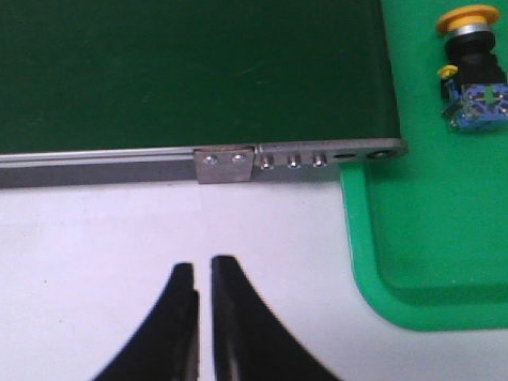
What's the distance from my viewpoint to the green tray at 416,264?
about 31.8 cm
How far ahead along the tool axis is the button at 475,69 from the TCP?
about 22.2 cm
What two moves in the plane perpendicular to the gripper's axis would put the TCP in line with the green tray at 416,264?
right: 12.8 cm; down: 10.1 cm
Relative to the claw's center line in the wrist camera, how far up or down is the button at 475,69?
up: 0.8 cm
